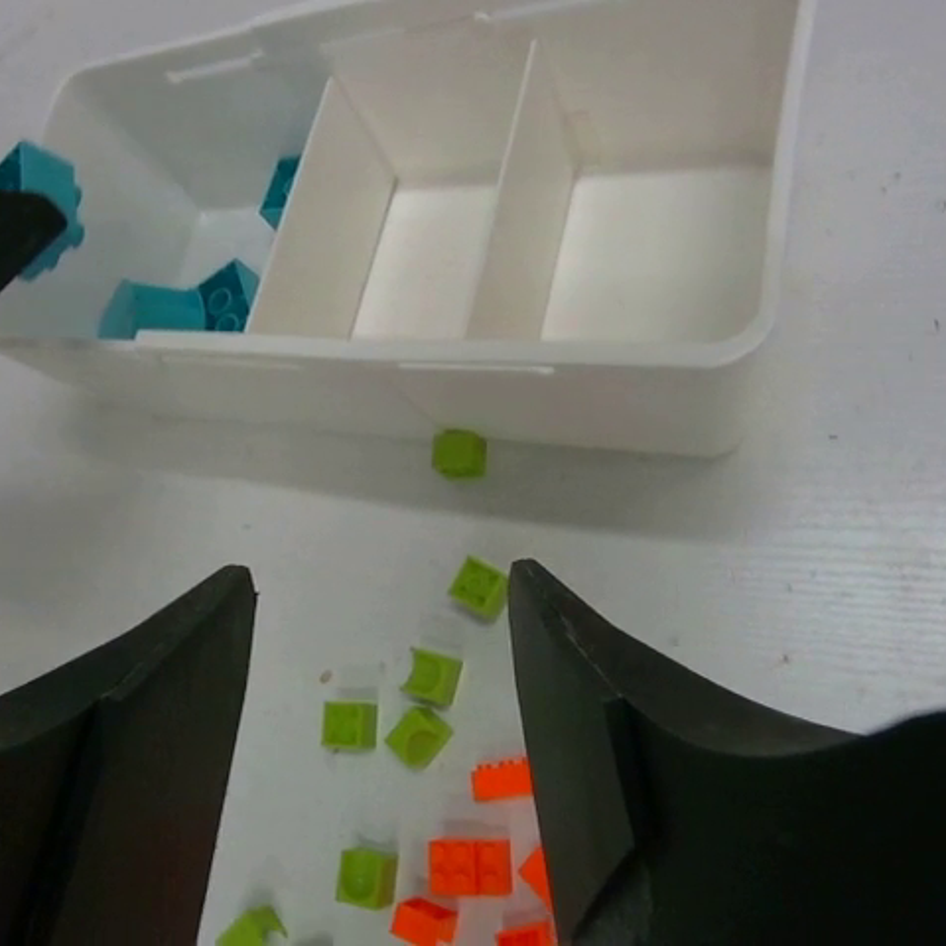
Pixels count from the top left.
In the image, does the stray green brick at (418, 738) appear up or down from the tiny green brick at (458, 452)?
down

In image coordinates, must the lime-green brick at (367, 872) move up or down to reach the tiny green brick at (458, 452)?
up

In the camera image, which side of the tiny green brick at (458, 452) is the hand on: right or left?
left

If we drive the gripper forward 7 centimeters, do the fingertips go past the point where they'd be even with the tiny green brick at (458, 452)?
no

